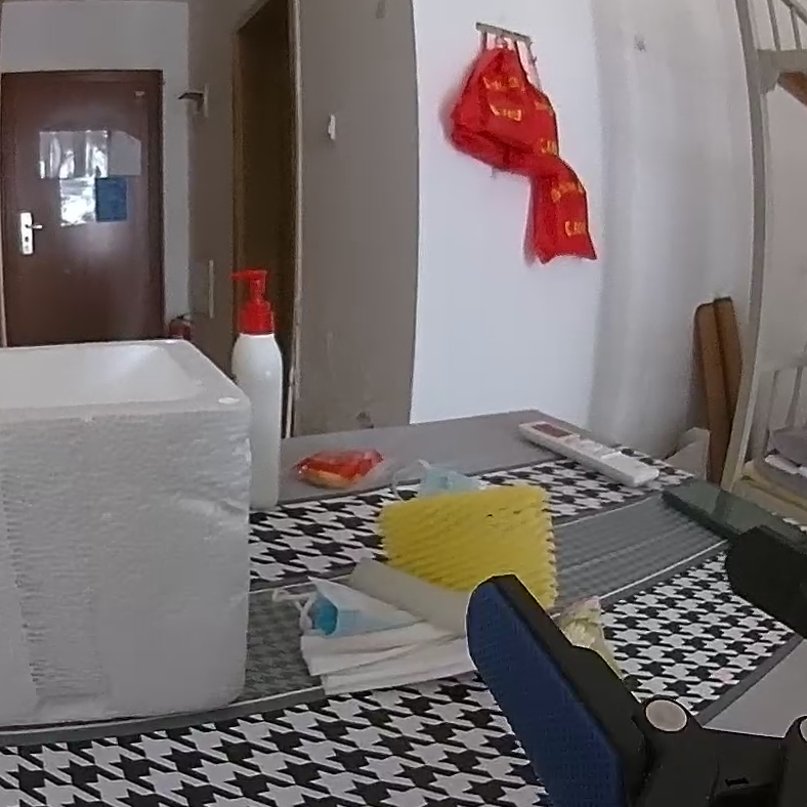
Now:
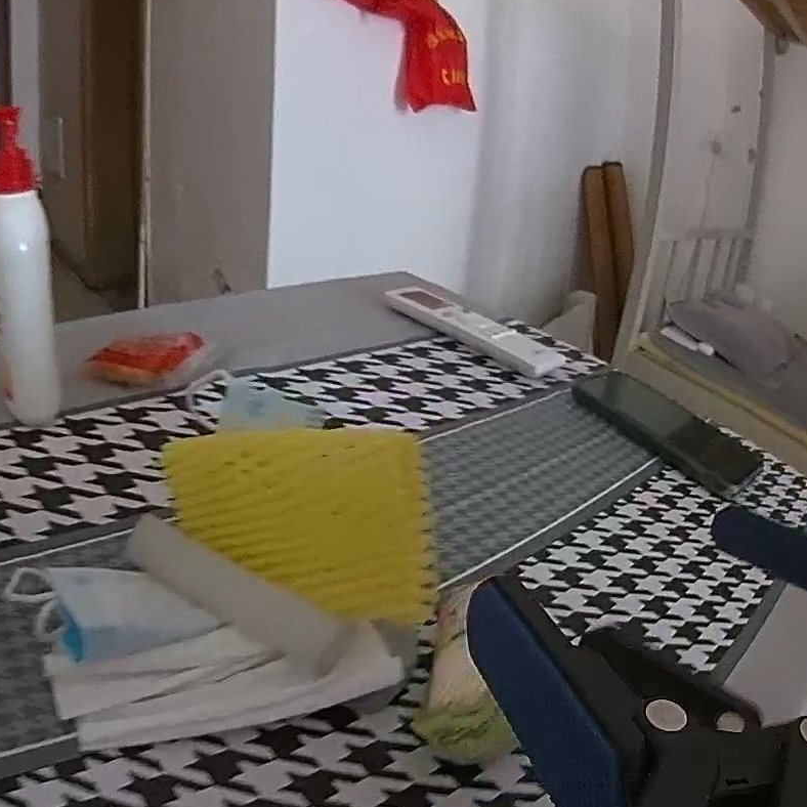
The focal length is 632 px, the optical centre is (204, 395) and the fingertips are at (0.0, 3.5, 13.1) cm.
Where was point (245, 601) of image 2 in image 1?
[436, 605]
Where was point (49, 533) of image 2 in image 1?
[284, 576]
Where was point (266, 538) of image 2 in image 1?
[450, 564]
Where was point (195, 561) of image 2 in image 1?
[401, 582]
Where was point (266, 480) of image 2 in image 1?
[452, 527]
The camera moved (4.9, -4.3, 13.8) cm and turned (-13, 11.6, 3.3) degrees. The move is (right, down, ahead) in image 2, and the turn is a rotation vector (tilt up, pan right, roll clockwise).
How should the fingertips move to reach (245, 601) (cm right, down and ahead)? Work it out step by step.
In image 1: (436, 605)
Lens distortion: too large to triangulate
Depth: about 22.8 cm
Right of the camera: about 1.5 cm
Down from the camera: about 7.7 cm
Offset = (right, down, depth) - fingertips = (1.5, 7.7, 22.8) - (0.0, 3.5, 13.1) = (1.5, 4.2, 9.7) cm
If I closed now, would that point be between the fingertips? no
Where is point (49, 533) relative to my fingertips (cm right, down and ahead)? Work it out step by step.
In image 1: (284, 576)
Lens distortion: too large to triangulate
Depth: about 30.4 cm
Right of the camera: about -7.8 cm
Down from the camera: about 6.9 cm
Offset = (right, down, depth) - fingertips = (-7.8, 6.9, 30.4) - (0.0, 3.5, 13.1) = (-7.8, 3.4, 17.3) cm
If I closed now, would that point be between the fingertips? no
